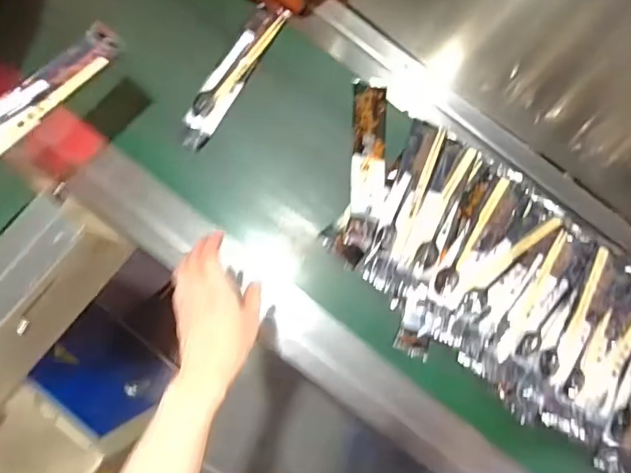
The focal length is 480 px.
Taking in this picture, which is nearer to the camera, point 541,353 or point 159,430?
point 159,430

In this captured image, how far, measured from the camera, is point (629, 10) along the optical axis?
2.082 feet

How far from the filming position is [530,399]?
2.005 feet

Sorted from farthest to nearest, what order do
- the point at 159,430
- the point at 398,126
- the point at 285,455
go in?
the point at 285,455 → the point at 398,126 → the point at 159,430

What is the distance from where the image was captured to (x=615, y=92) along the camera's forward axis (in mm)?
671

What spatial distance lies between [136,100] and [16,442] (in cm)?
48.1

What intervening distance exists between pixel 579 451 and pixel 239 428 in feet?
2.88

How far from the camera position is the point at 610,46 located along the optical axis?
0.66 meters

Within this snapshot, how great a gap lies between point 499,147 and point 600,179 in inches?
7.10

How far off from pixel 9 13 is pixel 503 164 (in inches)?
31.15

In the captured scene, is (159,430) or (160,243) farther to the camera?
(160,243)

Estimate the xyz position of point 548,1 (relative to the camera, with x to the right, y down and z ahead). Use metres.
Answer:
(0.324, -0.324, 0.654)

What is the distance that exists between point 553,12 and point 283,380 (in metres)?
1.04

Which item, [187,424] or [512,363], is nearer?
[187,424]

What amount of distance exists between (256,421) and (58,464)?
0.69 meters

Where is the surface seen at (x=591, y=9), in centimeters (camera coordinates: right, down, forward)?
(38.3, -31.3, 64.7)

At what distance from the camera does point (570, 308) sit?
2.077 feet

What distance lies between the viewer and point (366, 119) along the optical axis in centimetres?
67.3

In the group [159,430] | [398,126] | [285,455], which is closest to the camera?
[159,430]

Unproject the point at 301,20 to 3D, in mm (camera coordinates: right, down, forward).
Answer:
(-18, -314, 717)

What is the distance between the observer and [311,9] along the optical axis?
2.363 feet

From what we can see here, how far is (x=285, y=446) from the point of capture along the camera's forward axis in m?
1.28

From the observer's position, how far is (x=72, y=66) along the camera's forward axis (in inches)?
22.63
